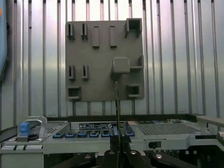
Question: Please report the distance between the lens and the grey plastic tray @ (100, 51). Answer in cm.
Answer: That's 39.3 cm.

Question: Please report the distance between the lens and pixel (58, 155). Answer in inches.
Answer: The depth is 11.2 in.

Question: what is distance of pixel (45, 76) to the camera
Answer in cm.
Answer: Around 39.2 cm.

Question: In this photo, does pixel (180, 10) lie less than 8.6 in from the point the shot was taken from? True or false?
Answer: False

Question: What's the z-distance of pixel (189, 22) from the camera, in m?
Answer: Maybe 0.416 m.

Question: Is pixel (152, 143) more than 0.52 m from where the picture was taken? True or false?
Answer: False

